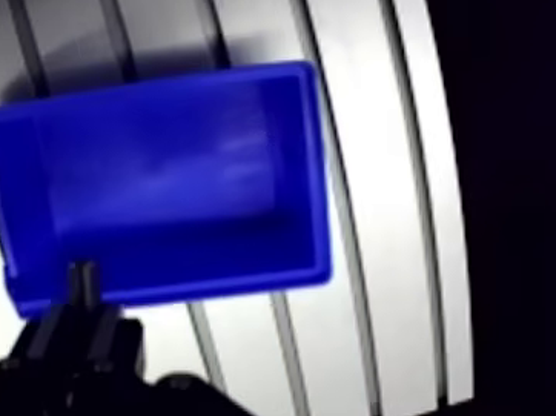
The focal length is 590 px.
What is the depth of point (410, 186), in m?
0.331
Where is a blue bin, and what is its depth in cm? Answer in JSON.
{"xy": [157, 174], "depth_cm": 32.7}
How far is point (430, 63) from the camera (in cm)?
30.6
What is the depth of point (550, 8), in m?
1.099
